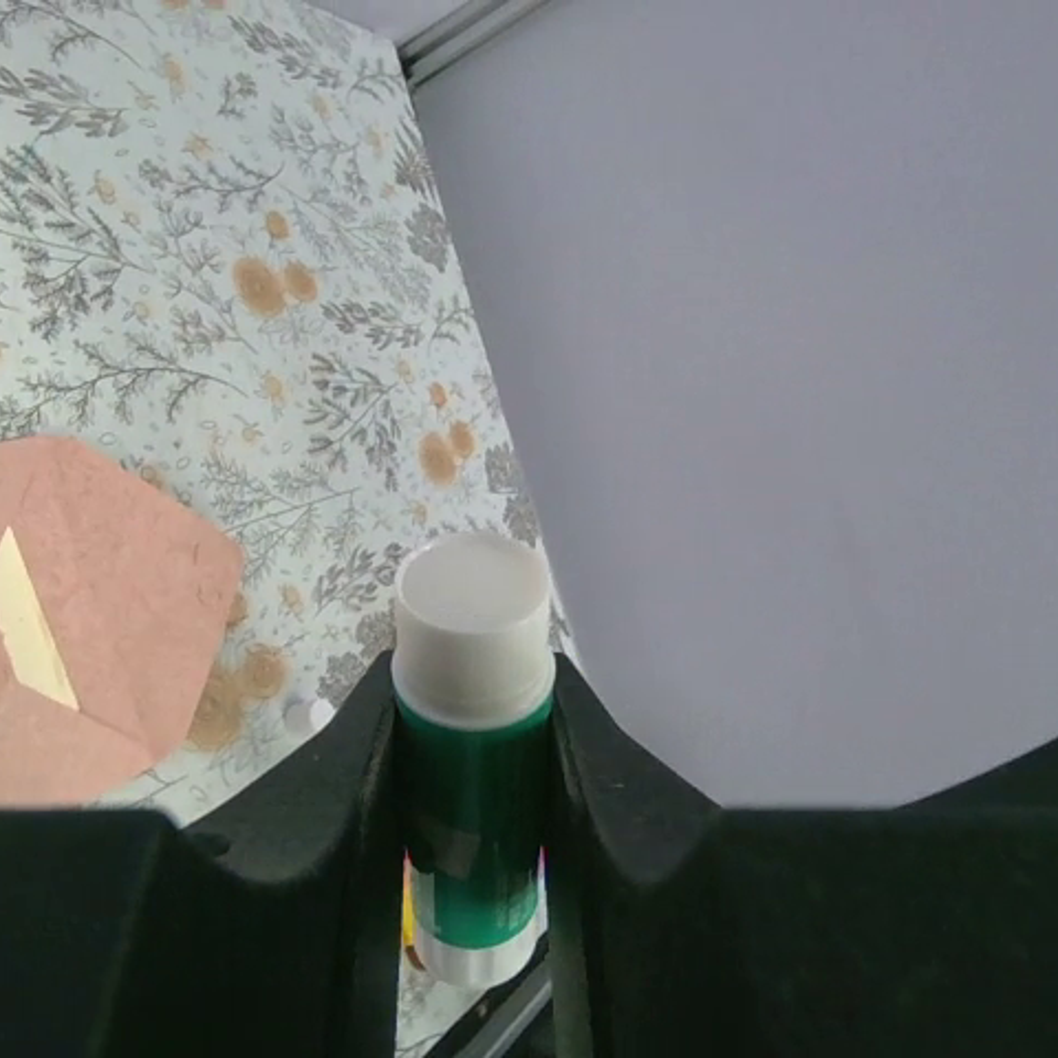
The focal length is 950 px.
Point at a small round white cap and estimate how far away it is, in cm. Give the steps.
Pixel: (474, 662)
Edge pixels: (473, 534), (473, 728)
Size in pixels = 728 - 534 = 194 px
Actual size ≈ 2.3 cm
Distance from the camera = focal length · actual size / size in pixels = 950 · 2.3 / 194 = 11.3 cm
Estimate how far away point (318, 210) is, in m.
0.661
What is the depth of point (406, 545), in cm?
65.0
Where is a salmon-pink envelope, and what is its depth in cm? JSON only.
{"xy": [20, 583], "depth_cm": 41.8}
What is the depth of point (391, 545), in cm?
63.8
